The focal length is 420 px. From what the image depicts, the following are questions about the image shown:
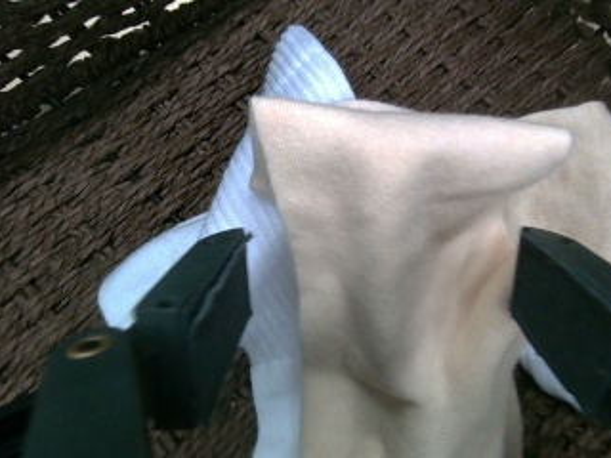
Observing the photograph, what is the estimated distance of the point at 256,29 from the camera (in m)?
0.173

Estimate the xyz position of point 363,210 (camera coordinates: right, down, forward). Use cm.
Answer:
(1.4, -0.4, 9.4)

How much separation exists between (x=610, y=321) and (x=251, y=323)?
0.096m

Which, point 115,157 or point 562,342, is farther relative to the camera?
point 115,157

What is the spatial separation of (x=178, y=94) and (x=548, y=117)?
138 mm

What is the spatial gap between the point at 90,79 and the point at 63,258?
69 millimetres

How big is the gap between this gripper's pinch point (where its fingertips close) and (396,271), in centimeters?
1.4

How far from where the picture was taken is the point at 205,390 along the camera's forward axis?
73 mm

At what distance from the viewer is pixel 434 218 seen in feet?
0.323

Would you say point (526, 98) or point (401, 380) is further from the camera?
point (526, 98)

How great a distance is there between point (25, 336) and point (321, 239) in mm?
110

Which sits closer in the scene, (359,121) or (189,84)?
(359,121)

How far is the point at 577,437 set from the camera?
139mm

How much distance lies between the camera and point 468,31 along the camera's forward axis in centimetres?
17.7

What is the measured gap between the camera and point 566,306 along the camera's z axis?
0.074 m

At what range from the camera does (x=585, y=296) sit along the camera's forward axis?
0.227ft

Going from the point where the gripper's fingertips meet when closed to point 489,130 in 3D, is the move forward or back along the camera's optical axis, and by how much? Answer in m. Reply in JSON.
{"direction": "back", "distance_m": 0.017}

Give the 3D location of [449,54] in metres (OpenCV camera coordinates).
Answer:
(0.063, -0.076, 0.175)

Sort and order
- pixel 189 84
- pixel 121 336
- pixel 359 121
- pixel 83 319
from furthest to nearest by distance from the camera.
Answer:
pixel 189 84 → pixel 83 319 → pixel 359 121 → pixel 121 336

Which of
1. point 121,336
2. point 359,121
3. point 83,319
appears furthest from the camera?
point 83,319

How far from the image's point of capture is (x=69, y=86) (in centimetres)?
16.4

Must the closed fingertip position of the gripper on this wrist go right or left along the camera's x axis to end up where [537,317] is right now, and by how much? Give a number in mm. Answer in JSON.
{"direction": "right", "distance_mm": 29}

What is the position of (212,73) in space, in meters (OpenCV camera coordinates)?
(-0.036, -0.062, 0.168)

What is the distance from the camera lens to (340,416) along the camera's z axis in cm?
11.5

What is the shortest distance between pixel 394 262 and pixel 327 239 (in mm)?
18

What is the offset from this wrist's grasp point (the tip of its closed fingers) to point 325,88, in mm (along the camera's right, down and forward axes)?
(-13, -50, 13)

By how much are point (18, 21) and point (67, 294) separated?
0.289 ft
